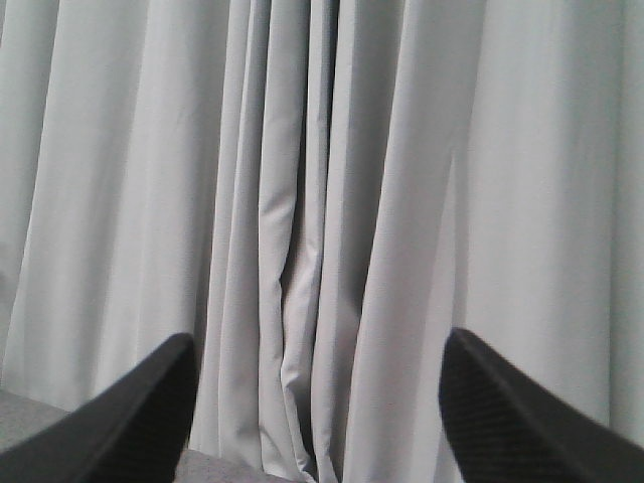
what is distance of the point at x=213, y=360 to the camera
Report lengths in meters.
0.674 meters.

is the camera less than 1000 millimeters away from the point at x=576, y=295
Yep.

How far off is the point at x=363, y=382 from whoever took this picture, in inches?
23.3 inches.

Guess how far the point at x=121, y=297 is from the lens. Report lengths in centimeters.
78.0 centimeters.

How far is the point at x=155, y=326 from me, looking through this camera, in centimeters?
71.5 centimeters.

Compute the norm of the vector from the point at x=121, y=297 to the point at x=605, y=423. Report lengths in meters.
0.675 meters.

